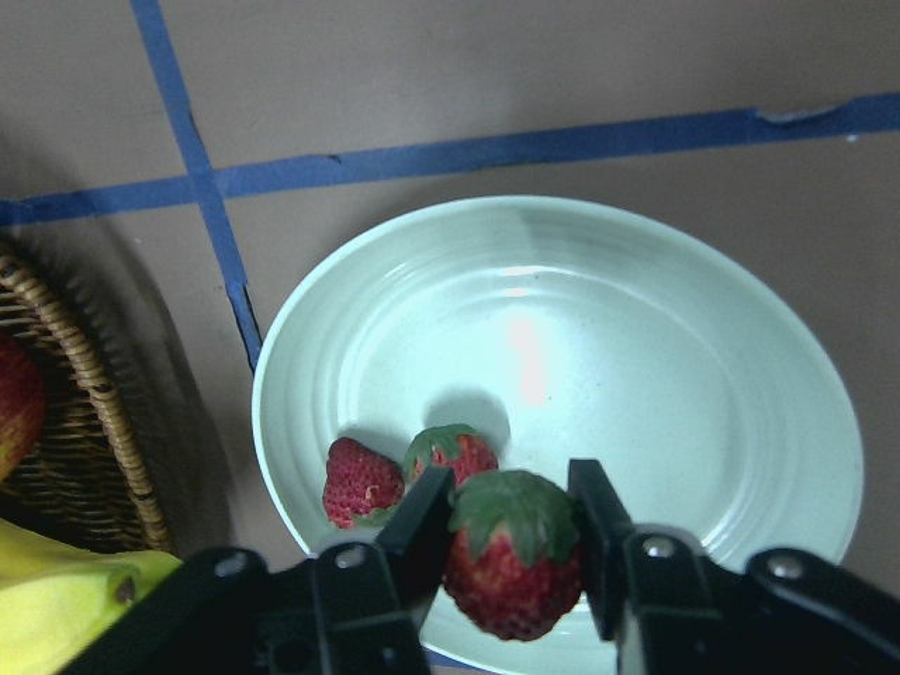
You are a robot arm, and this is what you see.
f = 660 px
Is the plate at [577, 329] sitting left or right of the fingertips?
Right.
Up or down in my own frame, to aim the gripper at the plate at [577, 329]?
Up.
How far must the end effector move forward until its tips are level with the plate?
6 centimetres.
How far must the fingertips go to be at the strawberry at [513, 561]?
3 centimetres.
